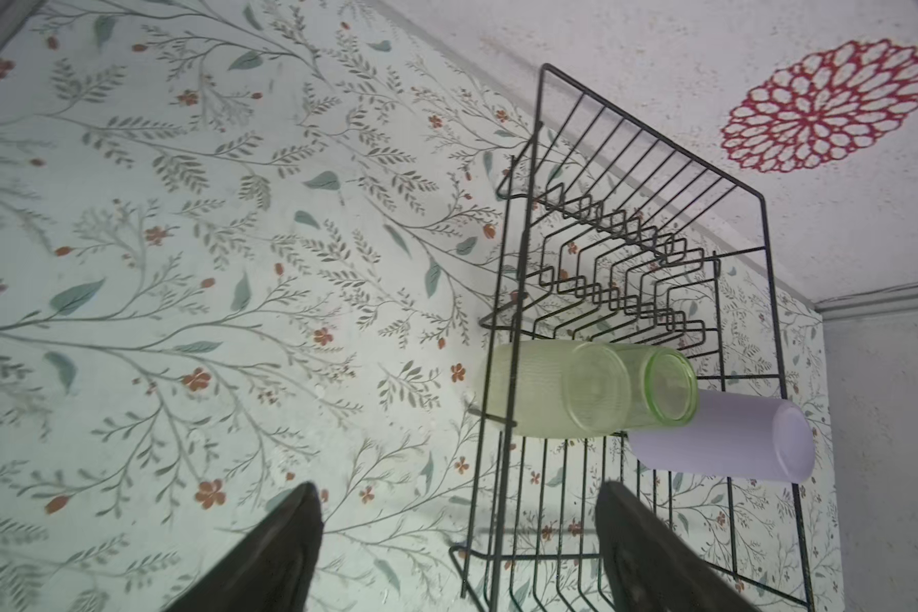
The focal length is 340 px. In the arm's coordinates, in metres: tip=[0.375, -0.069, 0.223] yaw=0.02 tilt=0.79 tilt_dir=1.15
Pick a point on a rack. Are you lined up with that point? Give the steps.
Rack: at (627, 276)
Spot straight below the gripper: (355, 430)
Error right in the picture ≈ 0.342 m
Error up in the picture ≈ 0.170 m
Picture right, in the arm's axes = (cos(yaw), sin(yaw)) = (cos(0.02), sin(0.02)) = (1.000, 0.020)
Picture up, in the arm's axes = (-sin(yaw), cos(yaw)) = (-0.020, 1.000)
Move = error right × picture right + error up × picture up = 0.342 × (1.000, 0.020) + 0.170 × (-0.020, 1.000) = (0.339, 0.177) m
New position = tip + move = (0.375, -0.069) + (0.339, 0.177) = (0.714, 0.108) m
Length of the move = √(0.339² + 0.177²) = 0.382 m
Lined up (within 0.02 m)? 0.382 ≥ 0.02, so no
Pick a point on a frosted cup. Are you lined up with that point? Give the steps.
Frosted cup: at (590, 388)
Spot straight below the gripper: (355, 430)
Error right in the picture ≈ 0.128 m
Error up in the picture ≈ 0.030 m
Picture right, in the arm's axes = (cos(yaw), sin(yaw)) = (cos(0.02), sin(0.02)) = (1.000, 0.020)
Picture up, in the arm's axes = (-sin(yaw), cos(yaw)) = (-0.020, 1.000)
Move = error right × picture right + error up × picture up = 0.128 × (1.000, 0.020) + 0.030 × (-0.020, 1.000) = (0.127, 0.033) m
New position = tip + move = (0.375, -0.069) + (0.127, 0.033) = (0.502, -0.036) m
Length of the move = √(0.127² + 0.033²) = 0.131 m
Lined up (within 0.02 m)? 0.131 ≥ 0.02, so no
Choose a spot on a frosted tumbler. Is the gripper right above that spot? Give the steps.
Frosted tumbler: at (747, 435)
Spot straight below the gripper: (355, 430)
Error right in the picture ≈ 0.296 m
Error up in the picture ≈ -0.004 m
Picture right, in the arm's axes = (cos(yaw), sin(yaw)) = (cos(0.02), sin(0.02)) = (1.000, 0.020)
Picture up, in the arm's axes = (-sin(yaw), cos(yaw)) = (-0.020, 1.000)
Move = error right × picture right + error up × picture up = 0.296 × (1.000, 0.020) + (-0.004) × (-0.020, 1.000) = (0.296, 0.002) m
New position = tip + move = (0.375, -0.069) + (0.296, 0.002) = (0.671, -0.067) m
Length of the move = √(0.296² + 0.002²) = 0.296 m
Lined up (within 0.02 m)? 0.296 ≥ 0.02, so no
